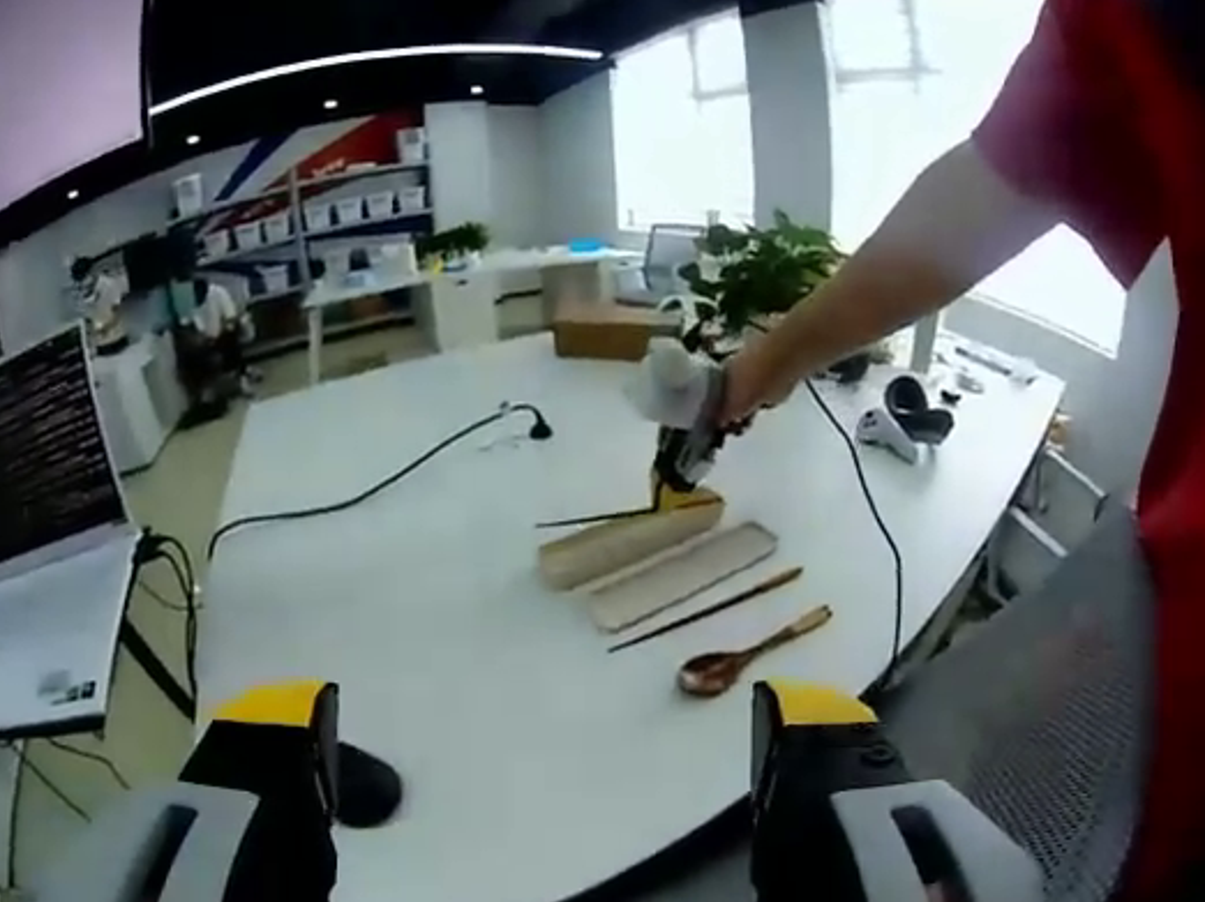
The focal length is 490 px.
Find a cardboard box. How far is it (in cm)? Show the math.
Pixel: (594, 331)
Edges: (552, 327), (665, 335)
Size in pixels = sqrt((665 - 552)^2 + (335 - 327)^2) = 113 px
True size: about 27.6 cm
Depth = focal length * true size / size in pixels = 490 * 27.6 / 113 = 119.7 cm
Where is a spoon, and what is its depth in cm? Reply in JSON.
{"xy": [712, 672], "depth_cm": 36.5}
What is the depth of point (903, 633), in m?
0.38
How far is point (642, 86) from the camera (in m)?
3.65
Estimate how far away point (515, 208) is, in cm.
577.2
